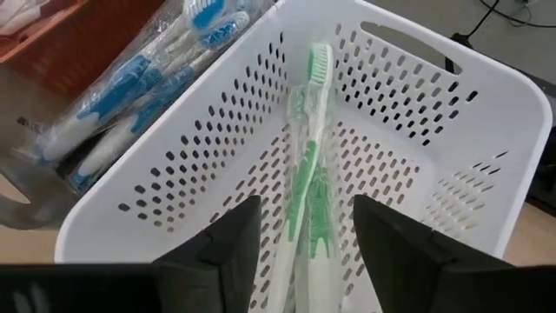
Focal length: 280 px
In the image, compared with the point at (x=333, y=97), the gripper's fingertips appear lower.
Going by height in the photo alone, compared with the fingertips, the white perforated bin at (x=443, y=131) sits higher.
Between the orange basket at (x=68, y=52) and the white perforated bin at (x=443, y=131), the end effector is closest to the white perforated bin.
